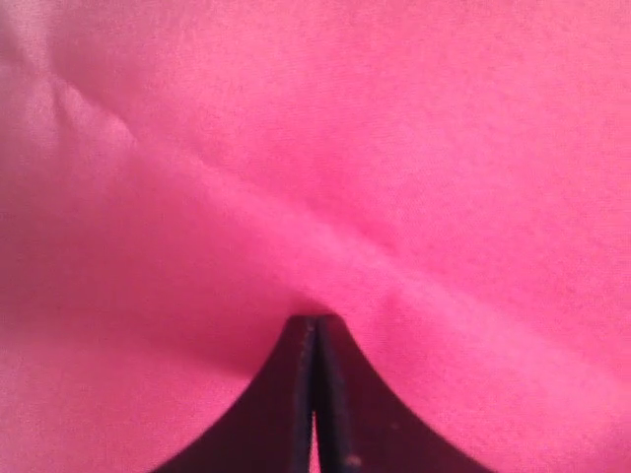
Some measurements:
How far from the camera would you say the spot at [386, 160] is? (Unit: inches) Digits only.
4.5
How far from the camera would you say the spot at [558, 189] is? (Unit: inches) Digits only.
4.3
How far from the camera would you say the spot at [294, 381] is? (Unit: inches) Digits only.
3.4
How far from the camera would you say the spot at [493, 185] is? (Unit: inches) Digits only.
4.4
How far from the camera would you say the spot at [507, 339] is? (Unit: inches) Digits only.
4.5
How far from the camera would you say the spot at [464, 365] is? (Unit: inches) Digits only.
4.6
